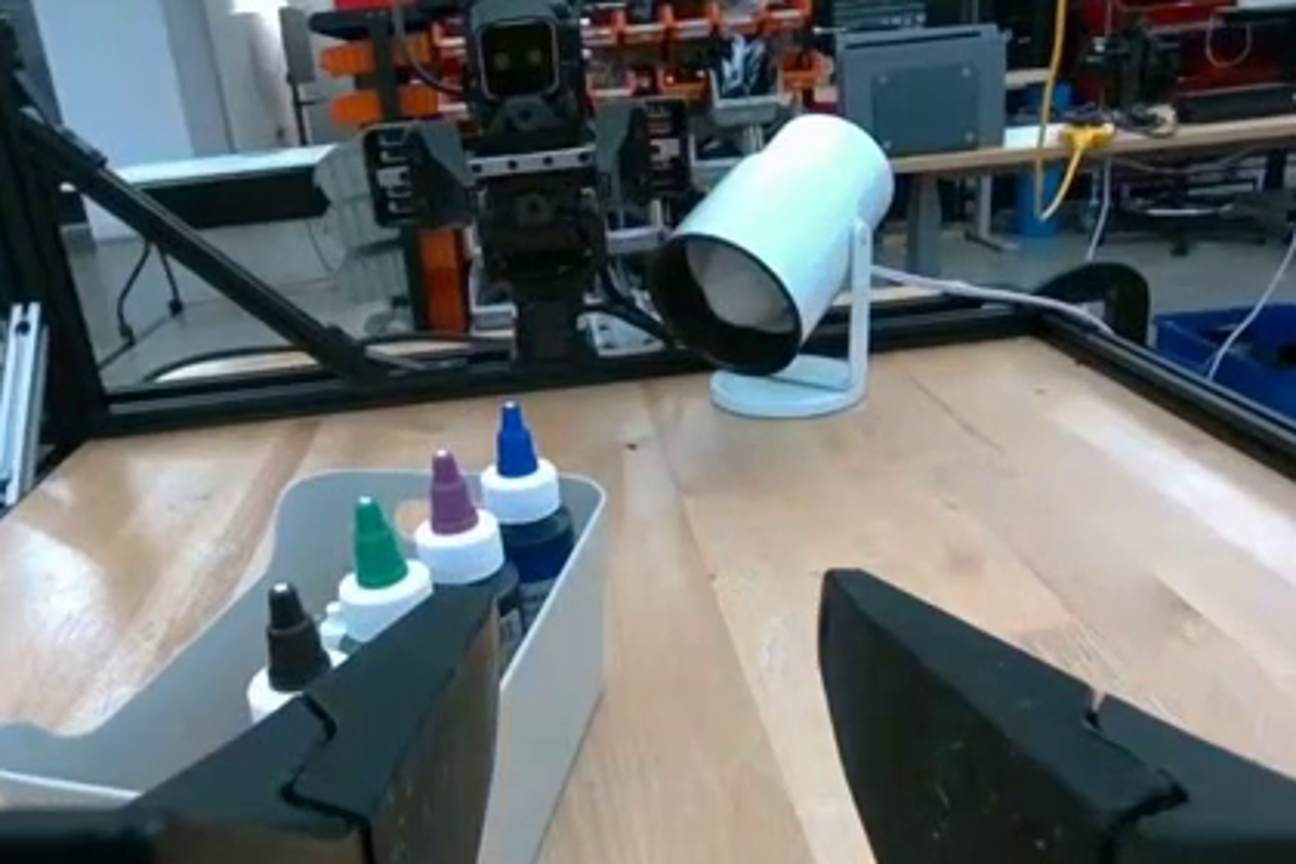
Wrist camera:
- the white lamp at (769,242) width, estimated: 119 millimetres
- the white lamp at (769,242) distance from lens: 545 millimetres
- the white lamp at (769,242) span: 177 millimetres
- the blue bottle at (516,482) distance from viewpoint: 329 millimetres
